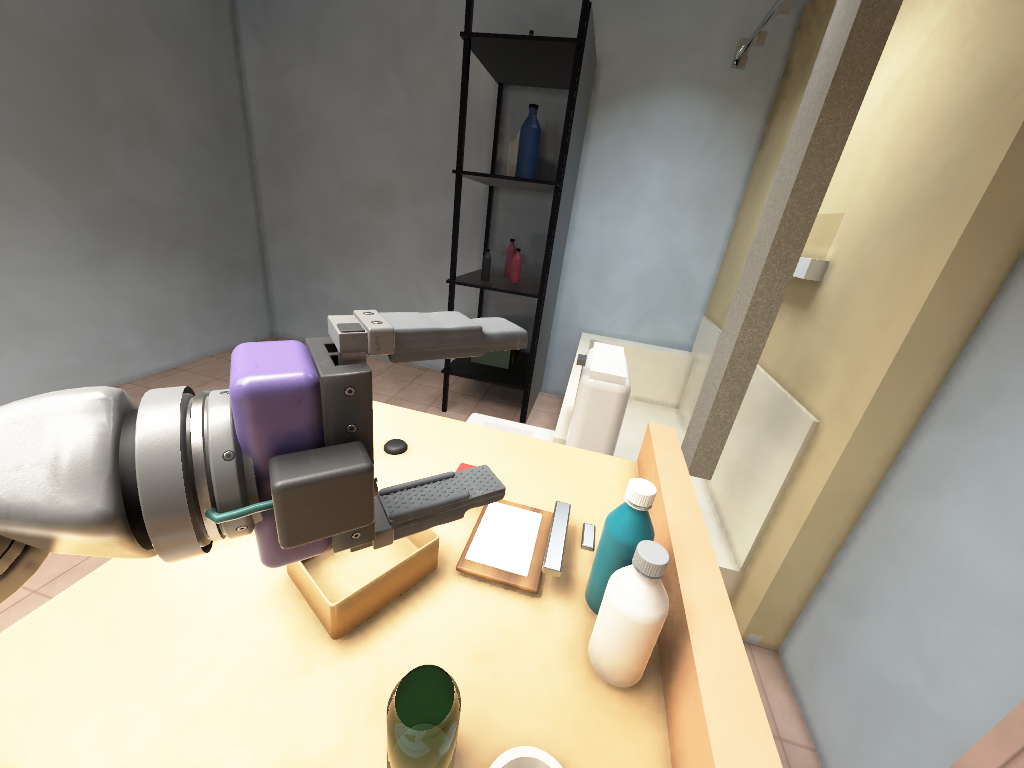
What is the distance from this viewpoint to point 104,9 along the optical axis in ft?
6.949

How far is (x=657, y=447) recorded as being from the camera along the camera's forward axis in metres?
0.686

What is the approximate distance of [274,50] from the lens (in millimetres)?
2798

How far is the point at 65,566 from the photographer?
1381 mm

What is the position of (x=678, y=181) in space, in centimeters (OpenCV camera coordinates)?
(107.9, -131.3, 252.4)

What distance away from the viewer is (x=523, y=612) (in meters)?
0.466

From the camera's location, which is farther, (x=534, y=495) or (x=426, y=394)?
(x=426, y=394)

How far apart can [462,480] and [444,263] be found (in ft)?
9.985

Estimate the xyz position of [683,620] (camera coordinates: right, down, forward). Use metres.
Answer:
(0.172, 0.237, 0.391)

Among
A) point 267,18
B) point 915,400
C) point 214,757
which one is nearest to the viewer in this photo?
point 214,757

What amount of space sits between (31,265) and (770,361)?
12.085 ft

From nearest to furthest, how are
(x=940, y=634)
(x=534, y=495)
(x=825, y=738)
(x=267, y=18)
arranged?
(x=534, y=495)
(x=940, y=634)
(x=825, y=738)
(x=267, y=18)

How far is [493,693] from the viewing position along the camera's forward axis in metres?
0.384

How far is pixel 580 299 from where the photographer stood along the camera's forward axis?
2.938 m

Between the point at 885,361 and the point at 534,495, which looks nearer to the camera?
the point at 534,495

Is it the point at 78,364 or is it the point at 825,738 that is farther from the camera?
the point at 78,364

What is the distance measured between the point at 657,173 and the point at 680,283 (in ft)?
2.408

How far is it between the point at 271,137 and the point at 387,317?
3.867 metres

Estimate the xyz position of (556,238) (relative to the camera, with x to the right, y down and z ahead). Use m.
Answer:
(0.256, -0.836, 2.238)

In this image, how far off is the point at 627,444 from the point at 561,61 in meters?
2.118

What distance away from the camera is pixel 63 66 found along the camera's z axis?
2.012 m

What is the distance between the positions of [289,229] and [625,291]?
280.8cm

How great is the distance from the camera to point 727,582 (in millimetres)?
1541
